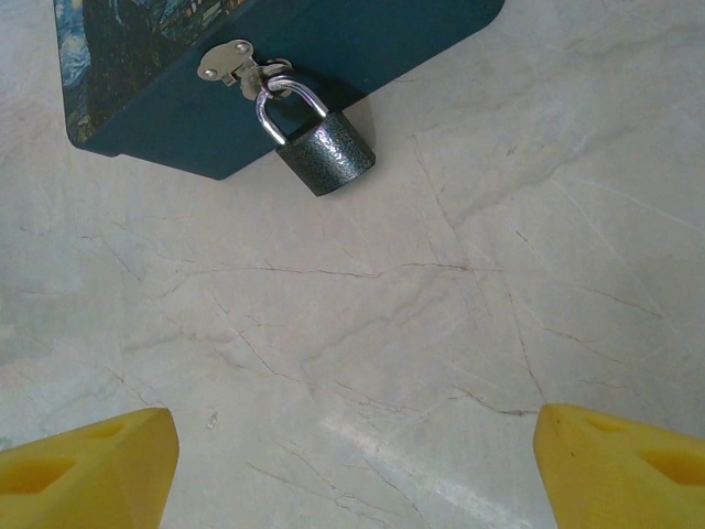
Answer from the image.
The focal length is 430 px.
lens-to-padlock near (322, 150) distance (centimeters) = 17.3
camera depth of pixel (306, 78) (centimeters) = 16.9
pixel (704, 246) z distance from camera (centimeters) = 12.4
